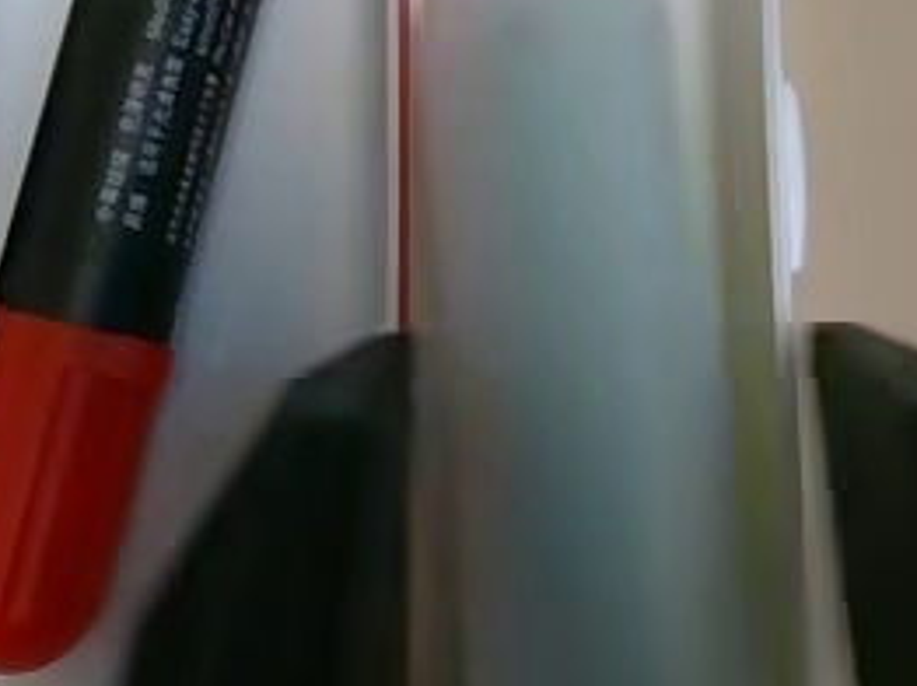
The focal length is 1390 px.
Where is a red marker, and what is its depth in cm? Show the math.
Pixel: (71, 355)
Opposite edges: (62, 50), (231, 97)
Apparent size = sqrt((231 - 62)^2 + (97 - 50)^2) = 175 px
True size: about 1.7 cm
Depth = focal length * true size / apparent size = 1390 * 1.7 / 175 = 13.5 cm
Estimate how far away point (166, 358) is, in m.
0.13
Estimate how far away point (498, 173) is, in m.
0.14
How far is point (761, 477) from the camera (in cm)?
13.6
